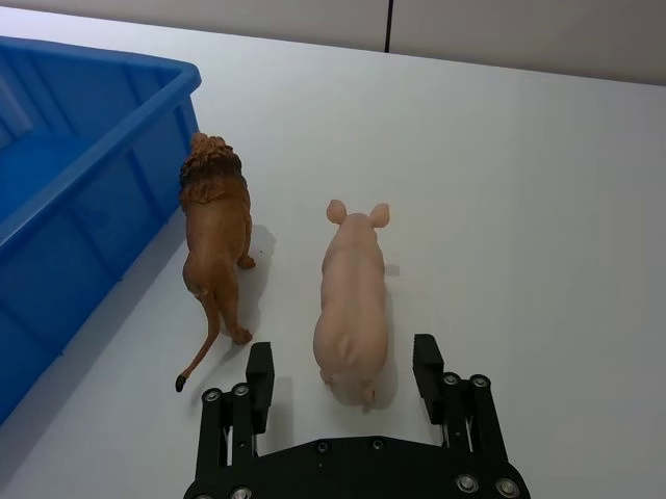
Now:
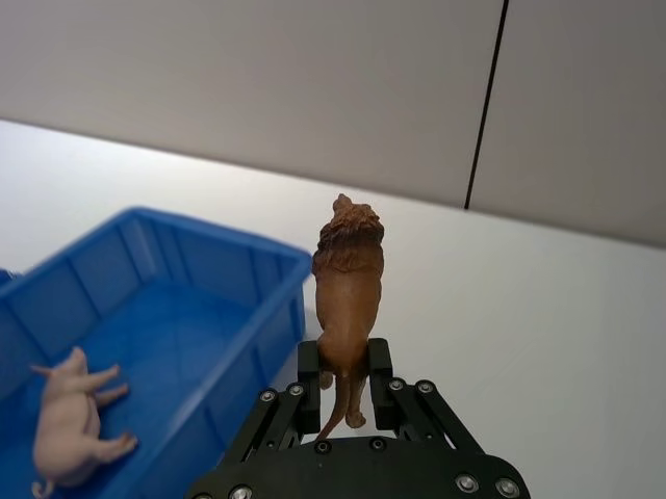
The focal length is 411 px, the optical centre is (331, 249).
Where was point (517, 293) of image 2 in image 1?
[434, 122]
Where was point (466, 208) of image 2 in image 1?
[386, 51]
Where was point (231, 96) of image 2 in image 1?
out of view
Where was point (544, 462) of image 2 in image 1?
[452, 257]
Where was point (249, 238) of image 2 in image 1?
[123, 56]
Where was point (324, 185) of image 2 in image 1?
[231, 38]
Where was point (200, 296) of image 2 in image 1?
[86, 146]
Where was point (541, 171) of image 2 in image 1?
out of view
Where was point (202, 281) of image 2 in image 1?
[85, 127]
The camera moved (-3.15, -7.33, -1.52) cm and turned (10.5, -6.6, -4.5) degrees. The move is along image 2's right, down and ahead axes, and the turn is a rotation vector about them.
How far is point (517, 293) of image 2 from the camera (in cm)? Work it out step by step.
Match in image 1: (434, 122)
Lens distortion: small
Corrected for the turn = (434, 122) rotated by (-10.5, 6.6, 4.5) degrees = (488, 208)
Shift in y = 208 - 293 = -85 px
Pixels from centre = 208 - 249 = -41 px
Depth = (focal length * move down - pixels from centre * move ahead) / shift = (411 * (-7.33) - (-41) * (-1.52)) / (-85) = (-3012.63 - 62.32) / (-85) = -3074.95 / (-85) = 36.2 cm
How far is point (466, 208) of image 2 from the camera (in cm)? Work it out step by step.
Match in image 1: (386, 51)
Lens distortion: small
Corrected for the turn = (386, 51) rotated by (-10.5, 6.6, 4.5) degrees = (442, 140)
Shift in y = 140 - 208 = -68 px
Pixels from centre = 140 - 249 = -109 px
Depth = (focal length * move down - pixels from centre * move ahead) / shift = (411 * (-7.33) - (-109) * (-1.52)) / (-68) = (-3012.63 - 165.68) / (-68) = -3178.31 / (-68) = 46.7 cm
